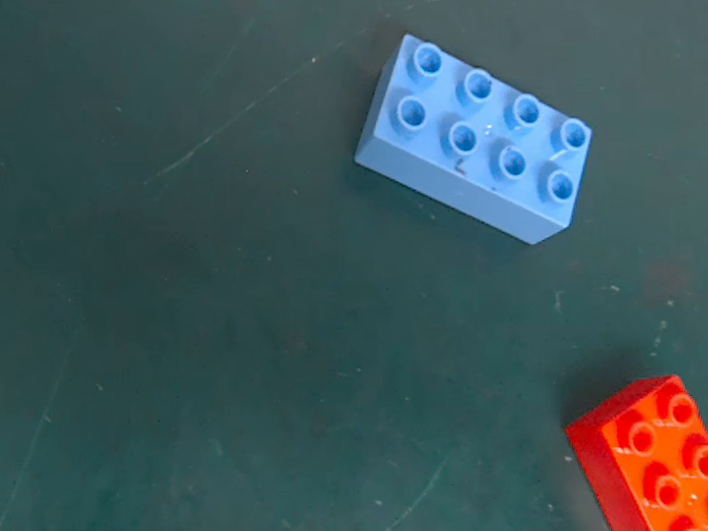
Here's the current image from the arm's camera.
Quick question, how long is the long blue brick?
roughly 6.4 centimetres

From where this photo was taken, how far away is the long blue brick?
roughly 19.7 centimetres

